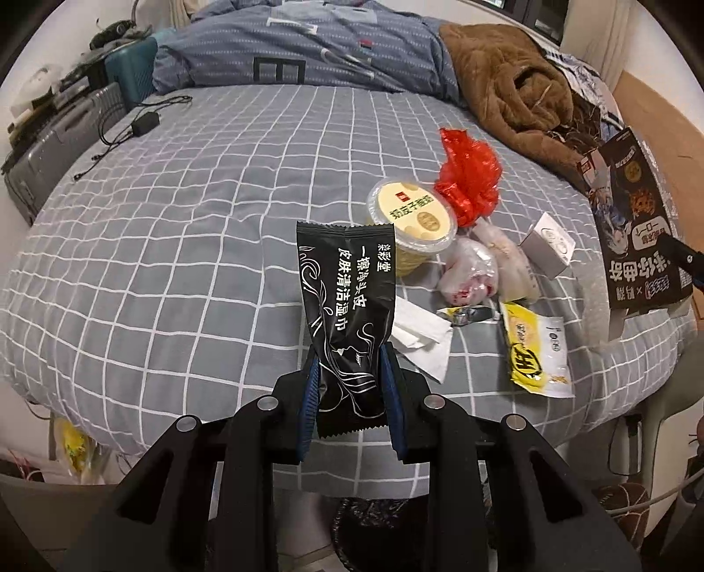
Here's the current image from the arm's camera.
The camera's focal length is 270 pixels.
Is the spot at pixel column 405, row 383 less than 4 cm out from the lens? No.
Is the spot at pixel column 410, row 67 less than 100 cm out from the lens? Yes.
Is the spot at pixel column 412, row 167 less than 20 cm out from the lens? No.
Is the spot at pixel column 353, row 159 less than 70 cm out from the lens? Yes.
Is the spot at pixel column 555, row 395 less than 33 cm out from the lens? Yes.
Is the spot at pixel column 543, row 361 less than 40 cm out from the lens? Yes.
